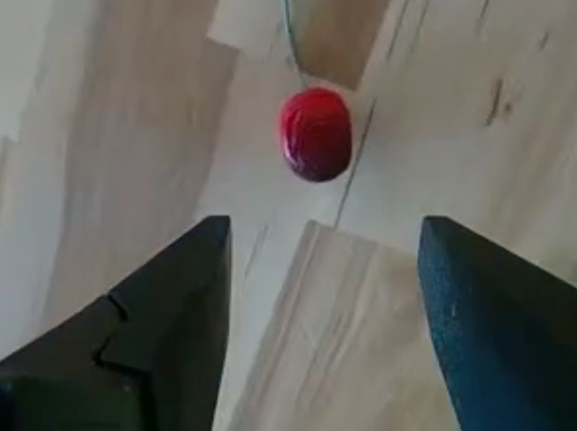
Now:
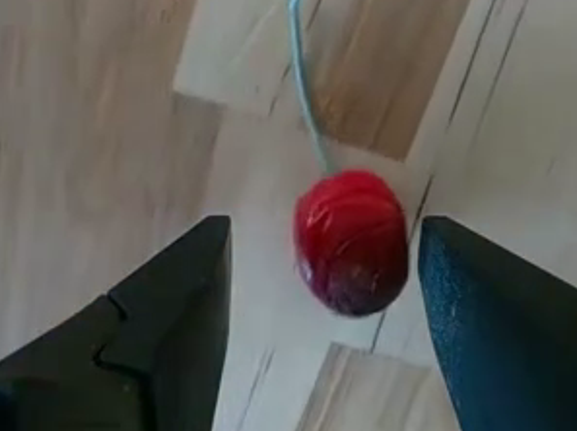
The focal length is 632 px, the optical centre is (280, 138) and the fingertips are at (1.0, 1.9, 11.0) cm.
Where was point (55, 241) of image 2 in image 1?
[128, 137]
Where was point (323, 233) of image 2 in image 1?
[299, 130]
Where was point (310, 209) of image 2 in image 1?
[291, 112]
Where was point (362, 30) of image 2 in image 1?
[327, 3]
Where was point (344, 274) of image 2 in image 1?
[310, 151]
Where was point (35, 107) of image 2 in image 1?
[123, 47]
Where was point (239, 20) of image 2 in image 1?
out of view
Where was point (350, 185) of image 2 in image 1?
[319, 100]
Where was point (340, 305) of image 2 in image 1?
[307, 173]
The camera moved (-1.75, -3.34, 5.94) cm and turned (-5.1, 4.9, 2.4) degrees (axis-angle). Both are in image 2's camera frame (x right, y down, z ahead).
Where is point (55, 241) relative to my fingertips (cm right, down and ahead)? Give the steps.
In image 1: (128, 137)
Lens distortion: small
Corrected for the turn = (128, 137) rotated by (5.1, -4.9, -2.4) degrees = (68, 88)
Shift in y = 88 - 241 = -153 px
Pixels from centre = 88 - 138 = -50 px
Depth = (focal length * move down - pixels from centre * move ahead) / shift = (632 * (-3.34) - (-50) * 5.94) / (-153) = (-2110.88 - (-297)) / (-153) = -1813.88 / (-153) = 11.9 cm
Right of the camera = (x - centre x) * depth / focal length = (55 - 280) * 11.9 / 632 = -4.2 cm
Down from the camera = (y - centre y) * depth / focal length = (241 - 138) * 11.9 / 632 = 1.9 cm
From the fingertips = (right, down, depth) - fingertips = (-4.2, 1.9, 11.9) - (1.0, 1.9, 11.0) = (-5.2, 0.0, 0.9) cm
Would closing now pinch that exact spot? no
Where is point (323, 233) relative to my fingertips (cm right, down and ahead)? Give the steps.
In image 1: (299, 130)
Lens distortion: small
Corrected for the turn = (299, 130) rotated by (5.1, -4.9, -2.4) degrees = (243, 74)
Shift in y = 74 - 233 = -159 px
Pixels from centre = 74 - 138 = -64 px
Depth = (focal length * move down - pixels from centre * move ahead) / shift = (632 * (-3.34) - (-64) * 5.94) / (-159) = (-2110.88 - (-380.16)) / (-159) = -1730.72 / (-159) = 10.9 cm
Right of the camera = (x - centre x) * depth / focal length = (323 - 280) * 10.9 / 632 = 0.7 cm
Down from the camera = (y - centre y) * depth / focal length = (233 - 138) * 10.9 / 632 = 1.6 cm
From the fingertips = (right, down, depth) - fingertips = (0.7, 1.6, 10.9) - (1.0, 1.9, 11.0) = (-0.3, -0.3, -0.1) cm
Would closing now pinch that exact spot? yes
